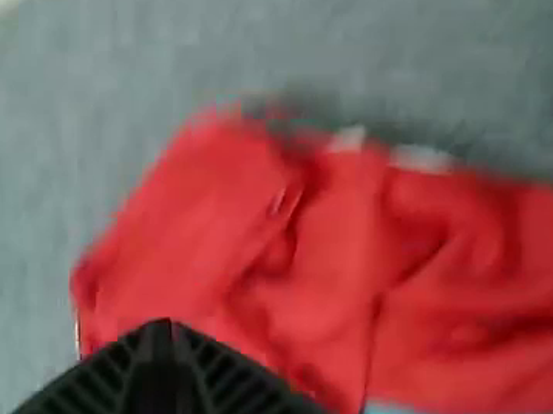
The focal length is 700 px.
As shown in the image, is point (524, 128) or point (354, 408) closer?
point (354, 408)

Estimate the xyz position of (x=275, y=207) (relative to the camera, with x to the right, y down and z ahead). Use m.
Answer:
(0.000, 0.000, 0.281)

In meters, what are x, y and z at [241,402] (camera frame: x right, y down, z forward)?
(-0.005, 0.030, 0.106)

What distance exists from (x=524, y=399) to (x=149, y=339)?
193 millimetres

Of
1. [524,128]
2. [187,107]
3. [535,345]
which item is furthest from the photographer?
[187,107]

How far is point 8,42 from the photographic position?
0.491 meters

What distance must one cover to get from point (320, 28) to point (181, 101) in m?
0.092

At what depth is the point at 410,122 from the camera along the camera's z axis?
35.3cm

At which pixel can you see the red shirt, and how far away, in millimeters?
(402,280), 271 millimeters

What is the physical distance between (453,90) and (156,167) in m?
0.149

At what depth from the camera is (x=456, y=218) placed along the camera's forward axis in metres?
0.283

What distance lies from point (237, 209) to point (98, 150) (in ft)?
0.604

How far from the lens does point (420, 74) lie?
356 mm

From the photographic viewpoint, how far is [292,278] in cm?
28.2

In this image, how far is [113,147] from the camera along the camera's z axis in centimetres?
43.0

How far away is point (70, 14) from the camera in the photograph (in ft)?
1.542

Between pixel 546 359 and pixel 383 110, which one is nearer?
pixel 546 359

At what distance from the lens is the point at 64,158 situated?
1.460 feet
